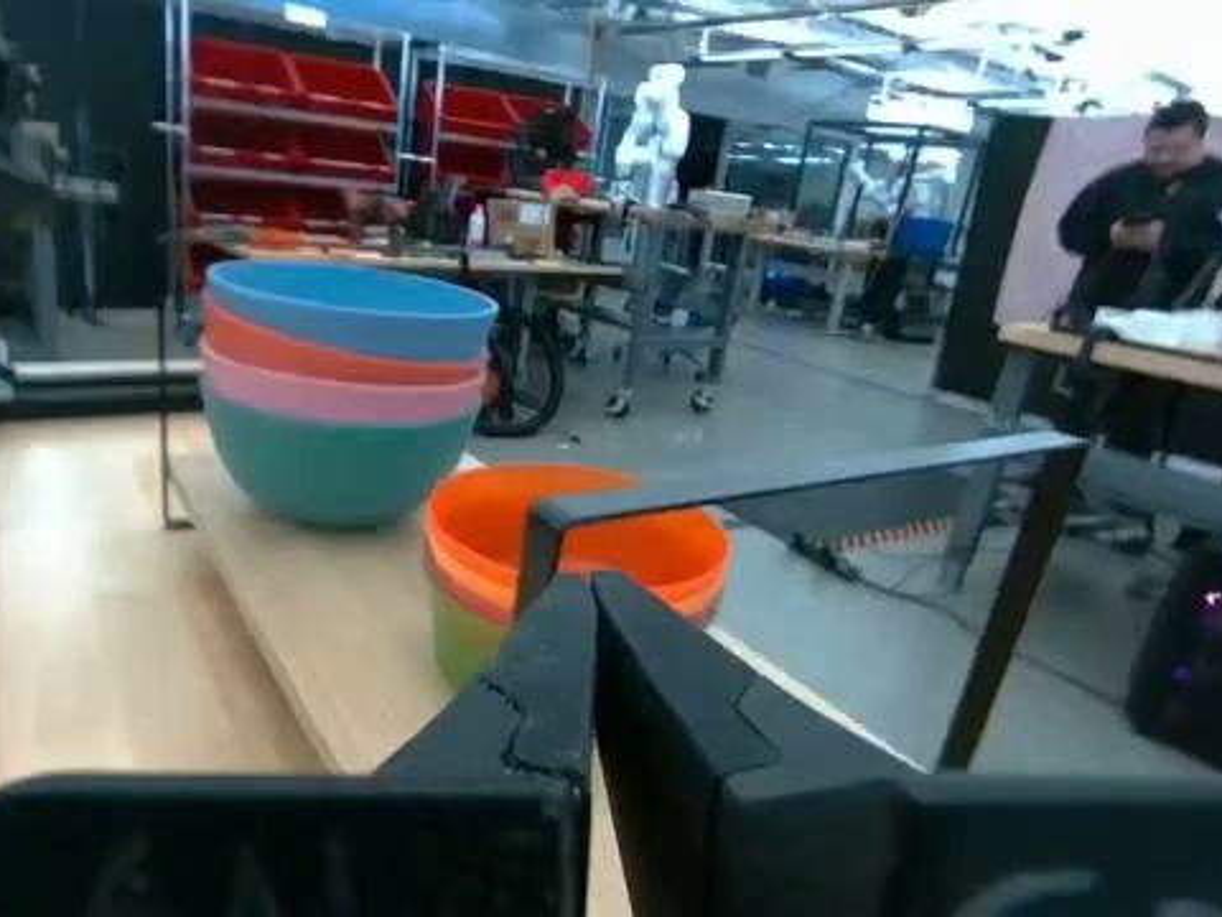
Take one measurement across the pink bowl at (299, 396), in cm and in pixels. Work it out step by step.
Real size: about 13.4 cm
Edges: (207, 376), (480, 402)
Size in pixels = sqrt((480 - 207)^2 + (402 - 376)^2) = 274 px
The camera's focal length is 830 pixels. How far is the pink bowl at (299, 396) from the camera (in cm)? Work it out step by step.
Depth = focal length * real size / size in pixels = 830 * 13.4 / 274 = 40.6 cm
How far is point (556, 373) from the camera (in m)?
3.643
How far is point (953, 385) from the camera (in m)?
4.619
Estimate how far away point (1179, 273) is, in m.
2.338
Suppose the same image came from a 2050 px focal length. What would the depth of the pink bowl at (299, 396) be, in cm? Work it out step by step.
Depth = focal length * real size / size in pixels = 2050 * 13.4 / 274 = 100.3 cm
